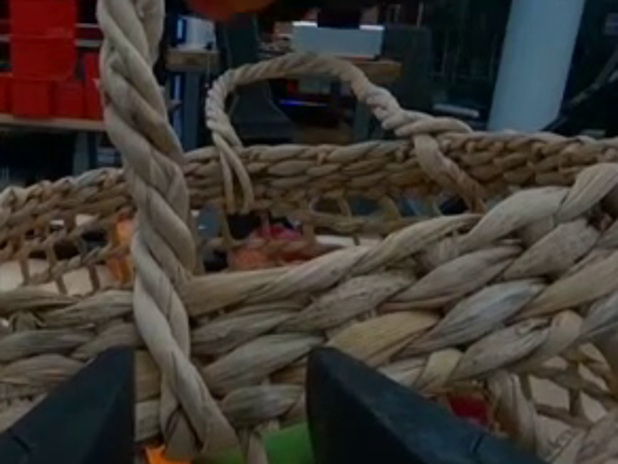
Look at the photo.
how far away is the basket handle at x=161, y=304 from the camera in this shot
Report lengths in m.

Approximately 0.119 m

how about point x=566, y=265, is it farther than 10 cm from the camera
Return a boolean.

True

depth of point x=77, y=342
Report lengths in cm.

Approximately 12.6 cm

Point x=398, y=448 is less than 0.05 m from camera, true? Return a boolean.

False

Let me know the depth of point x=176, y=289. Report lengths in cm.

Approximately 12.3 cm

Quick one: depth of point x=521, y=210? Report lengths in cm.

Approximately 15.3 cm

